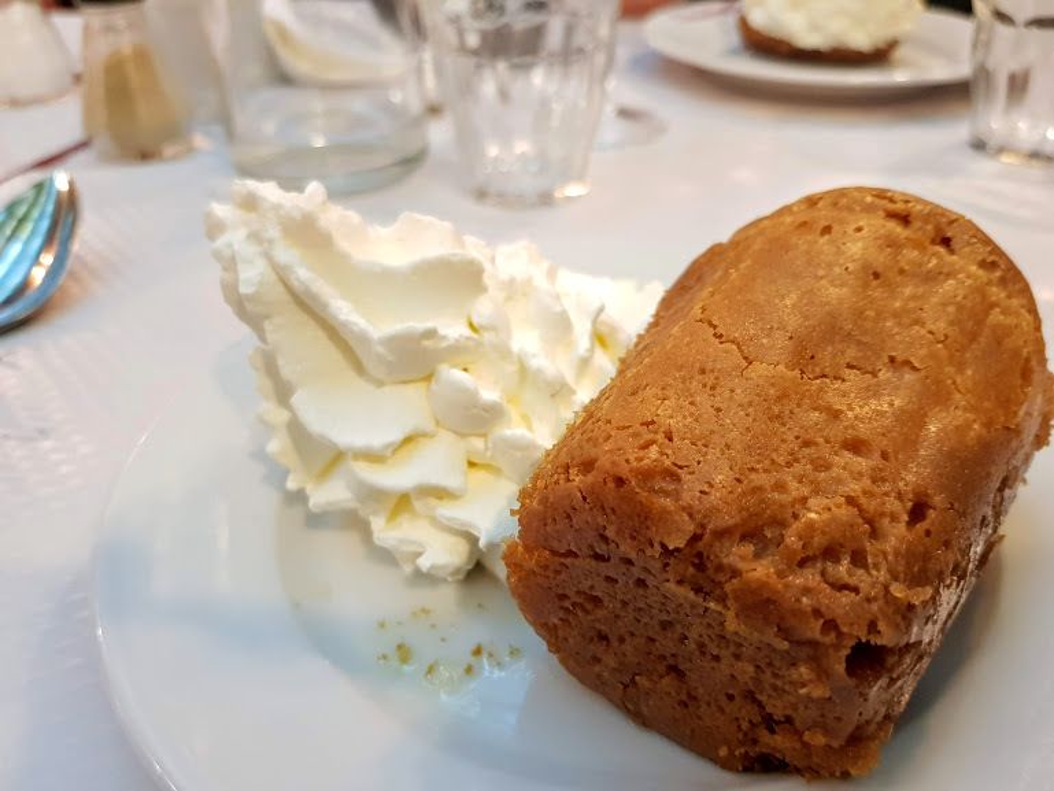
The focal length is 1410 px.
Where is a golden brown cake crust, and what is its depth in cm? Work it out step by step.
Pixel: (807, 54)
Opposite edges: (743, 39), (888, 56)
Span in pixels = sqrt((888 - 743)**2 + (56 - 39)**2) = 146 px
Actual span ~ 6.2 cm
Distance = focal length * actual span / span in pixels = 1410 * 6.2 / 146 = 59.9 cm
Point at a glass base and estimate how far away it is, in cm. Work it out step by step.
Pixel: (325, 167)
Opposite edges: (235, 163), (414, 169)
Span in pixels = sqrt((414 - 235)**2 + (169 - 163)**2) = 179 px
Actual span ~ 6.8 cm
Distance = focal length * actual span / span in pixels = 1410 * 6.8 / 179 = 53.6 cm
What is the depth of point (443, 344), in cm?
35.8
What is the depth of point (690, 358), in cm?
32.2
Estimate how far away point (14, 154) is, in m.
0.563
